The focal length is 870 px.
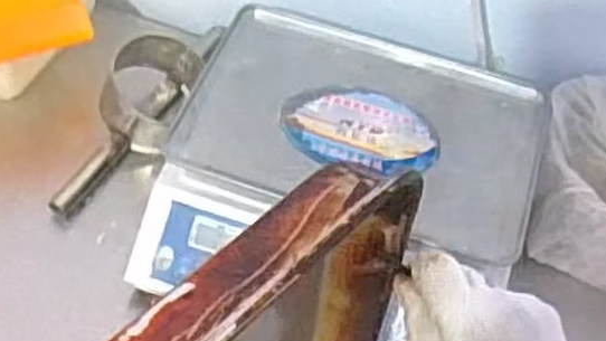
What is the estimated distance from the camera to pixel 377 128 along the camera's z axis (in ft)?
2.769

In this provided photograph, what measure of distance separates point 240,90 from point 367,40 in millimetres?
162

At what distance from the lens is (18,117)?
97.0 cm

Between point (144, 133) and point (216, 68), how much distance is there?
11.1 centimetres

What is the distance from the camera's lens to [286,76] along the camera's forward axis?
0.877 meters

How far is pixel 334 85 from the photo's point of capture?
2.894 feet

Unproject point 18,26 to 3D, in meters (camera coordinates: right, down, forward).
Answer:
(-0.290, -0.147, 0.886)

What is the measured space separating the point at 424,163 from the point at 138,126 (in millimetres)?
307

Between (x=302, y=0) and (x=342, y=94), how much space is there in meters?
0.160

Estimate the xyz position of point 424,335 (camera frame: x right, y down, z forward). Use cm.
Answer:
(6.9, 9.4, 49.2)

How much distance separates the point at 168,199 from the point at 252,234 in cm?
39.2

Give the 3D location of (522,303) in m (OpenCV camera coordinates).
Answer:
(0.121, 0.073, 0.475)

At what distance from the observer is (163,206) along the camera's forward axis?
31.36 inches

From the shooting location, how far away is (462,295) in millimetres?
471

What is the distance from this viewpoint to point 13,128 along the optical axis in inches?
37.98

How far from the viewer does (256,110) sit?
843 mm

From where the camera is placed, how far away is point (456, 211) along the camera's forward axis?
2.570 feet

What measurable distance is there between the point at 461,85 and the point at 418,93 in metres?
0.048
